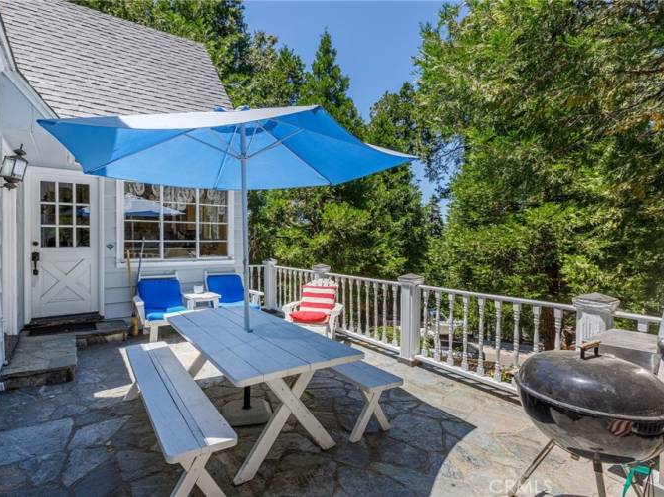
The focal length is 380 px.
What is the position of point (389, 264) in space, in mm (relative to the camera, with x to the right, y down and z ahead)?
(1504, 434, 10174)

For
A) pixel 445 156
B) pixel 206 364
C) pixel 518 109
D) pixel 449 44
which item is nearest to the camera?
pixel 206 364

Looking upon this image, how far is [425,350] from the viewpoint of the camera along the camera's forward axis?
427cm

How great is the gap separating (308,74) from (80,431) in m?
10.8

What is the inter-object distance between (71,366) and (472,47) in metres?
6.33

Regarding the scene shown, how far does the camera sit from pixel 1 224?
3.89 metres

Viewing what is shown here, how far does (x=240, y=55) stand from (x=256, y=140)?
14.6 meters

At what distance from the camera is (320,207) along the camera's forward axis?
1042 cm

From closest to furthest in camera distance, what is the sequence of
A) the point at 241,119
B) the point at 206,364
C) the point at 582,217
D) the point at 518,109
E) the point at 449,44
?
the point at 241,119, the point at 206,364, the point at 518,109, the point at 582,217, the point at 449,44

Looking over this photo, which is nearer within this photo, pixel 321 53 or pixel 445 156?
pixel 321 53

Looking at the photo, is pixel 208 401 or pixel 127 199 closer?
pixel 208 401

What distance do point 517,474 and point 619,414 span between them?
117cm

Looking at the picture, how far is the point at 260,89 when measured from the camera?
12823mm

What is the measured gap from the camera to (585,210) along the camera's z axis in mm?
6882

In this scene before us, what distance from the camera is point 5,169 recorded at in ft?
11.9

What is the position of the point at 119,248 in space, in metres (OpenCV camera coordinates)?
(-3.19, 0.01, 5.58)

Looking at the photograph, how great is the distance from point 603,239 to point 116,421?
7347mm

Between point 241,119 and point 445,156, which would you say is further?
point 445,156

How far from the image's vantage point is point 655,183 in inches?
174

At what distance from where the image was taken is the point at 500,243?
24.5 feet

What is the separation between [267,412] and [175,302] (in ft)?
9.77

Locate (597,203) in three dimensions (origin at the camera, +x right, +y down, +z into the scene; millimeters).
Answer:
(4230, -724, 6321)

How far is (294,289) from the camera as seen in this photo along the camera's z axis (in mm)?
6448
